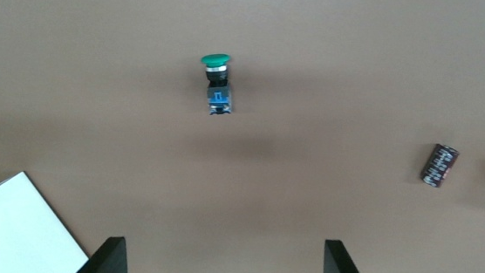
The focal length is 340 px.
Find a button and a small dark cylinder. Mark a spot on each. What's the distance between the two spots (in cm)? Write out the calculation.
Button: at (217, 61), depth ≈ 44.0 cm
Small dark cylinder: at (440, 166), depth ≈ 50.1 cm
Offset in the image plane ≈ 35.8 cm
Depth offset = 50.1 - 44.0 = 6.1 cm
Straight-line distance = sqrt(offset in the image plane^2 + depth offset^2) = sqrt(35.8^2 + 6.1^2) = 36.3 cm
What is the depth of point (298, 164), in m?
0.523
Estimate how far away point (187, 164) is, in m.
0.522
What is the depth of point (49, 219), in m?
0.528
